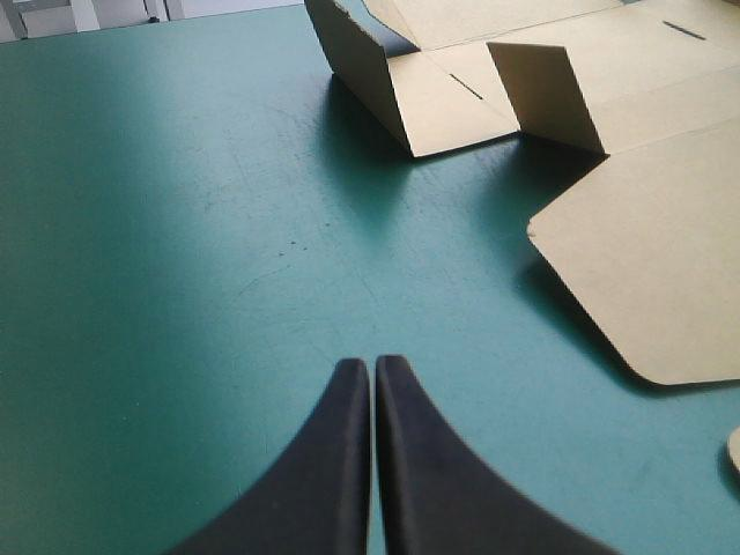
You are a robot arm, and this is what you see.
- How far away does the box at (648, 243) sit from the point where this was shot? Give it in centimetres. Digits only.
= 40.2
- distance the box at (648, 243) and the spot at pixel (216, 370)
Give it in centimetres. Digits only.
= 30.0
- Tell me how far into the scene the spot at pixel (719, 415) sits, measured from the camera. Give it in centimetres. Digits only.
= 30.4
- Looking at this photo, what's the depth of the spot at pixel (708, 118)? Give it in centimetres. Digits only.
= 52.0
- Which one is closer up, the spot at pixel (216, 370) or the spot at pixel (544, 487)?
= spot at pixel (544, 487)
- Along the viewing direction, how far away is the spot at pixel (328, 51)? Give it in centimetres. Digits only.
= 56.5
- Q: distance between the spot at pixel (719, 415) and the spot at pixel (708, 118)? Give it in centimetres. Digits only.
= 32.2
